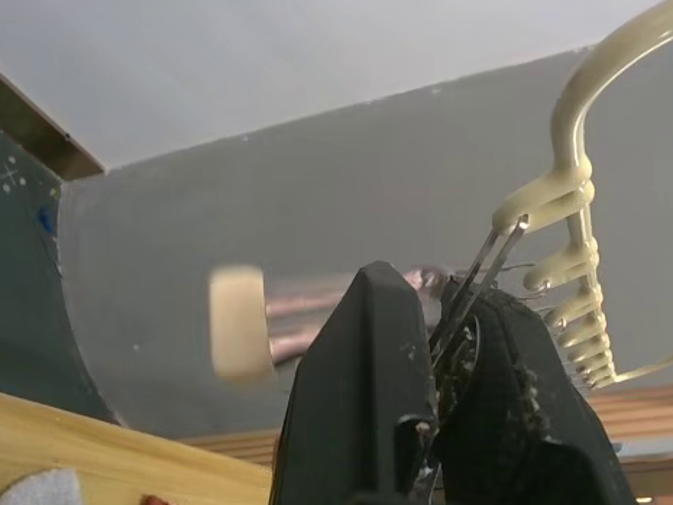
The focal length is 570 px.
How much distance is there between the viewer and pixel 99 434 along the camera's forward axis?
0.995ft

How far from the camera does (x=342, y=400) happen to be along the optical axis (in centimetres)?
6.7

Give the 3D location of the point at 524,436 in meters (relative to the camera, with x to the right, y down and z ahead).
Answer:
(0.021, 0.021, 0.063)

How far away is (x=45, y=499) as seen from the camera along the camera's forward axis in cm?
26.6

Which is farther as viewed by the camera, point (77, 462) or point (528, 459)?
point (77, 462)

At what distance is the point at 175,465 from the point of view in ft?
1.193

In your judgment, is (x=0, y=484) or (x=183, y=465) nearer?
(x=0, y=484)

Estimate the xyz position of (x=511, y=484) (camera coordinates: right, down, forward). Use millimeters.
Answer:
(20, 26, 63)

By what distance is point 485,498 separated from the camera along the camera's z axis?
0.066 meters

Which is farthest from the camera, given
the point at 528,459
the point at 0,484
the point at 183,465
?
the point at 183,465

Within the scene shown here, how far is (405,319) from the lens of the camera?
74 millimetres

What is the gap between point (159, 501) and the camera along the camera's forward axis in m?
0.335

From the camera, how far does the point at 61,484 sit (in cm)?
27.6

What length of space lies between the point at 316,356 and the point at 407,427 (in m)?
0.018

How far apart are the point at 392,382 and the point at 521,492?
0.063ft

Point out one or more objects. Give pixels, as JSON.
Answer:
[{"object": "metal clip", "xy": [481, 277]}]

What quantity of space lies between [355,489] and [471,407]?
0.021 m

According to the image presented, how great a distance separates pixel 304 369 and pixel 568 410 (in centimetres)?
3.4
